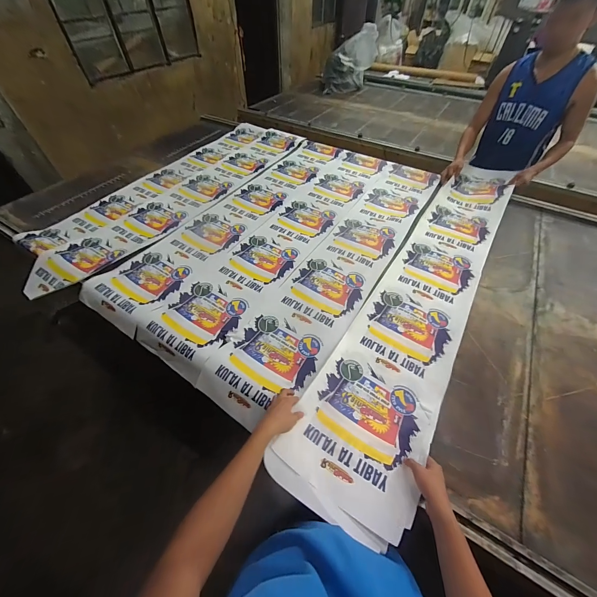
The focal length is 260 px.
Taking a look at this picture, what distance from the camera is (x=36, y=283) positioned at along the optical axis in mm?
1080

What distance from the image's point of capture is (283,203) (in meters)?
1.44

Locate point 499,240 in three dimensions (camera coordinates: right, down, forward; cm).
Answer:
(100.4, -29.1, 131.5)

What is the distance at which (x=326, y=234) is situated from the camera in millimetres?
1275

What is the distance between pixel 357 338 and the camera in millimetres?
906

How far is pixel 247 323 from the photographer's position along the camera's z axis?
95.3 centimetres

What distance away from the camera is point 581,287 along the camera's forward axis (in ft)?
3.62

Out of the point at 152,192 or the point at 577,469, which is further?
the point at 152,192

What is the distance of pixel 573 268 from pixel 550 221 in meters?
0.35

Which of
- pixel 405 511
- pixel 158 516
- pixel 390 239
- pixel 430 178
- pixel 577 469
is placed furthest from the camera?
pixel 430 178

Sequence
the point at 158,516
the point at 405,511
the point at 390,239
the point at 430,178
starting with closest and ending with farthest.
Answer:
the point at 405,511
the point at 390,239
the point at 158,516
the point at 430,178

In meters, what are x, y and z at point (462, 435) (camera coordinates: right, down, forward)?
(0.458, 0.383, 0.738)

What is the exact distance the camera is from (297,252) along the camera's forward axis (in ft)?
3.94

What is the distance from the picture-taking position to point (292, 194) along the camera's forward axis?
1.50 metres

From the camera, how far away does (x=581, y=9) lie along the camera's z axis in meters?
1.13

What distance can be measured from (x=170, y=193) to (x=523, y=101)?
6.648ft

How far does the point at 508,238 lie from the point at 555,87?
2.753ft

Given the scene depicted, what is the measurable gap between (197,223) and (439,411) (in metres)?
1.28

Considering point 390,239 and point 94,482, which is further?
point 94,482

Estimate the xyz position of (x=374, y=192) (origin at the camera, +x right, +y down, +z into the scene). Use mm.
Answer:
(443, -622, 1549)

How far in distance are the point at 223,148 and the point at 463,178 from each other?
1594mm

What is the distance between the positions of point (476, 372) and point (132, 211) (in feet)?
5.47

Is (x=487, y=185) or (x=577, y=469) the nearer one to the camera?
(x=577, y=469)
